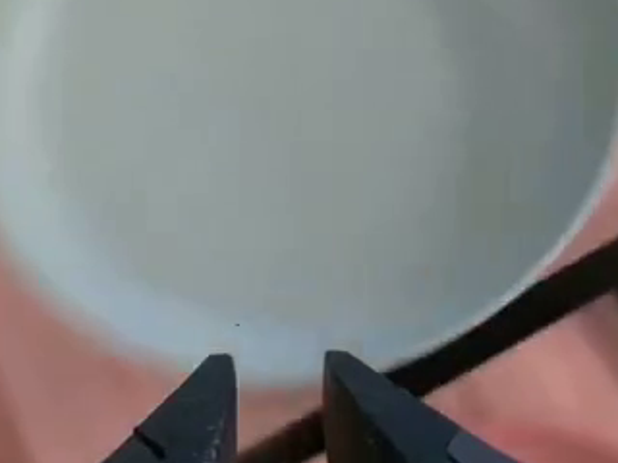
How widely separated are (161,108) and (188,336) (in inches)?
3.16

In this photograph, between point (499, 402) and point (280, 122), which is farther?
point (499, 402)

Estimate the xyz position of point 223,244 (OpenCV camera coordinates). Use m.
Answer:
(-0.028, 0.004, 0.198)

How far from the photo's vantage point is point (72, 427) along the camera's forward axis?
338 mm

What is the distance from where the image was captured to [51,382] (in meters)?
0.34

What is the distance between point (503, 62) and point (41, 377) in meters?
0.29

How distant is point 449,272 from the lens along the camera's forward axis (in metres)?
0.18

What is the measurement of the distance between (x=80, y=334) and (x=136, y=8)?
20.8cm

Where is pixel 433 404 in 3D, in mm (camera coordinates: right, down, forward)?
(64, 91, 336)

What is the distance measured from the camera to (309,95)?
213 millimetres

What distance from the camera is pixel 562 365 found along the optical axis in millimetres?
339

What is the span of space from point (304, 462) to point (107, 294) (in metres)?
0.19

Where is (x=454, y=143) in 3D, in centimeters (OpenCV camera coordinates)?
(4.3, -2.6, 19.8)

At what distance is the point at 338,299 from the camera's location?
0.598ft

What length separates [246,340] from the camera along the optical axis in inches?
7.07

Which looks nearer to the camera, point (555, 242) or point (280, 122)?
point (555, 242)

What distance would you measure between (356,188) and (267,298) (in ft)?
0.15

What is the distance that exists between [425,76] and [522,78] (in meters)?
0.03

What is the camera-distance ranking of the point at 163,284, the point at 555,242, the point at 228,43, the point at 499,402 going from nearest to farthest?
the point at 555,242 → the point at 163,284 → the point at 228,43 → the point at 499,402

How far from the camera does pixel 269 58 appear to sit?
0.22m

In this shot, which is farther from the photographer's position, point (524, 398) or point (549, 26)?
point (524, 398)

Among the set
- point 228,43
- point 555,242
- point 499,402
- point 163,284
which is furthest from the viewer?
point 499,402

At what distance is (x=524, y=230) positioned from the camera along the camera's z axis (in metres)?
0.18
